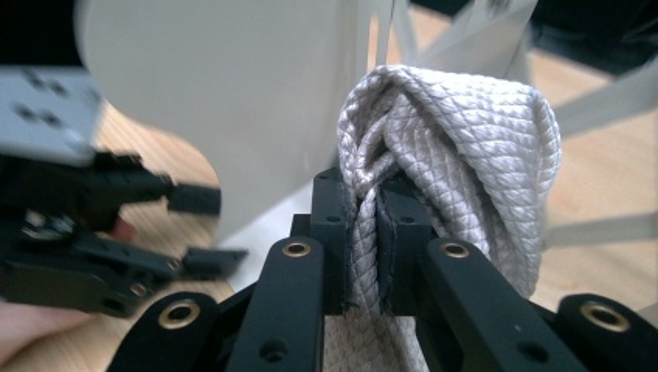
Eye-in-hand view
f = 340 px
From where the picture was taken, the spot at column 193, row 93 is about 15 cm away.
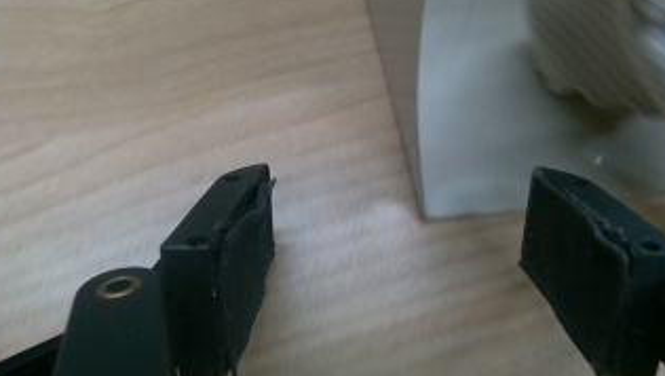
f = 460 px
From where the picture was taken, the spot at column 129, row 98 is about 13 cm away.
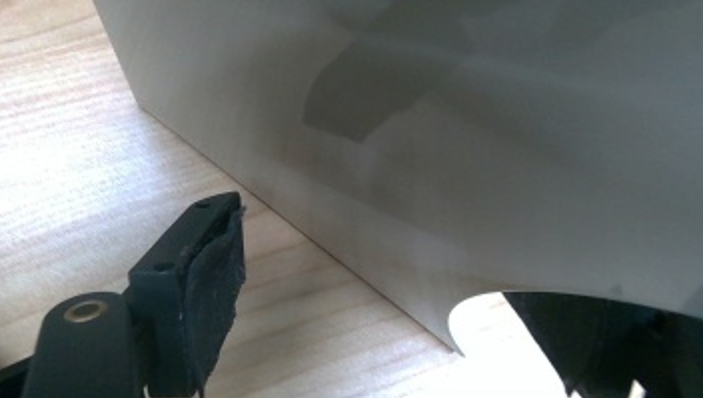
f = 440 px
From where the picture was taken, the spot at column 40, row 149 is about 13 cm away.
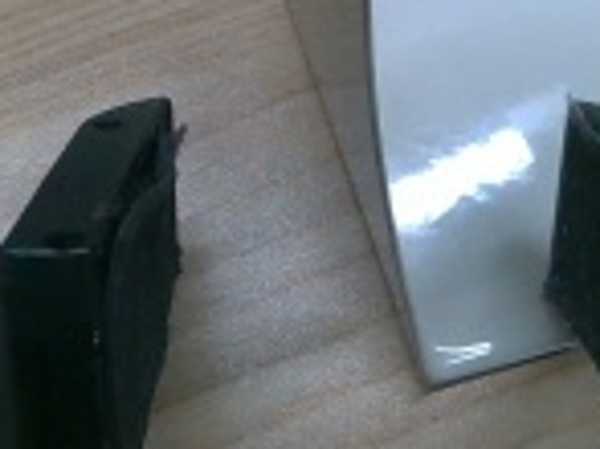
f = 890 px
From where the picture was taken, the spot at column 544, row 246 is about 11 cm away.
